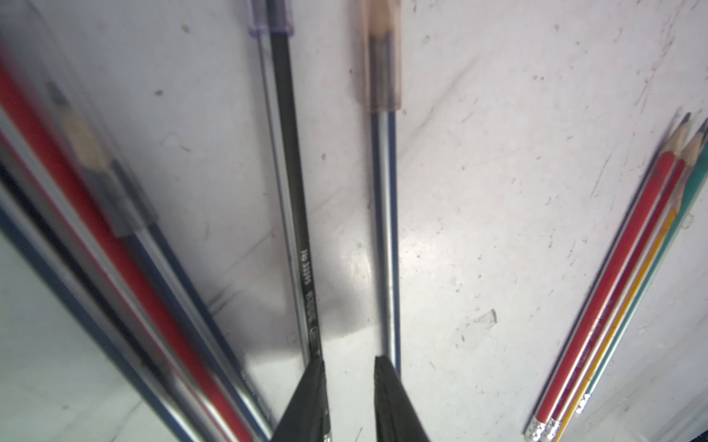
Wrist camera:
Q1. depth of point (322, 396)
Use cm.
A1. Point (322, 396) is at a depth of 8.0 centimeters.

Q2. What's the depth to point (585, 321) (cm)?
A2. The distance from the camera to point (585, 321) is 14.7 centimeters.

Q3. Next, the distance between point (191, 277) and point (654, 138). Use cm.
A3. The segment joining point (191, 277) and point (654, 138) has a length of 19.3 centimeters.

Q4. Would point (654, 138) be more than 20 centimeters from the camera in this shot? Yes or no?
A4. no

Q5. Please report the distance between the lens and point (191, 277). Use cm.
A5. The distance from the camera to point (191, 277) is 8.1 centimeters.

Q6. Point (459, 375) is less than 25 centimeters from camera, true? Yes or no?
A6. yes

